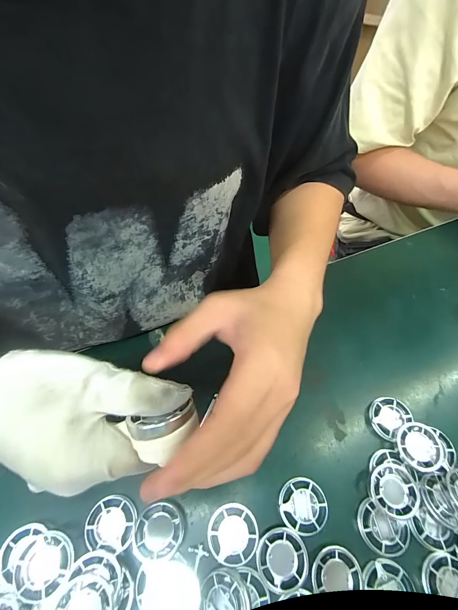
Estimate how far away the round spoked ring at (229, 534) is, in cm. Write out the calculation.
Edges: (233, 503), (233, 566)
Actual size ≈ 5.0 cm
Apparent size = 566 - 503 = 63 px
Focal length ≈ 300 px
Distance = focal length * actual size / apparent size = 300 * 5.0 / 63 = 23.8 cm
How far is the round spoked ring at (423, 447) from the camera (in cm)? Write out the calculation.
Edges: (420, 423), (420, 472)
Actual size ≈ 4.3 cm
Apparent size = 472 - 423 = 49 px
Distance = focal length * actual size / apparent size = 300 * 4.3 / 49 = 26.3 cm
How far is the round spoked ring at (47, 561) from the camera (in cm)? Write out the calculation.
Edges: (62, 533), (22, 599)
Actual size ≈ 5.6 cm
Apparent size = sqrt((62 - 22)^2 + (599 - 533)^2) = 77 px
Distance = focal length * actual size / apparent size = 300 * 5.6 / 77 = 21.8 cm
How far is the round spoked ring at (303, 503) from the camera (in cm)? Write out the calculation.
Edges: (303, 477), (303, 536)
Actual size ≈ 4.9 cm
Apparent size = 536 - 477 = 59 px
Distance = focal length * actual size / apparent size = 300 * 4.9 / 59 = 24.9 cm
